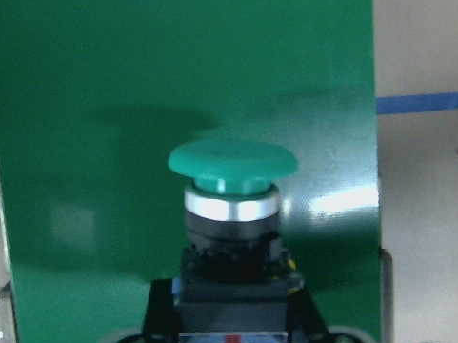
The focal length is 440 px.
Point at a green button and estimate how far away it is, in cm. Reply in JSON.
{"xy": [224, 166], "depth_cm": 13.2}
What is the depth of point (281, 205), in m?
0.17
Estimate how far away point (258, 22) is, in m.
0.17
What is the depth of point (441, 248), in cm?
26.4
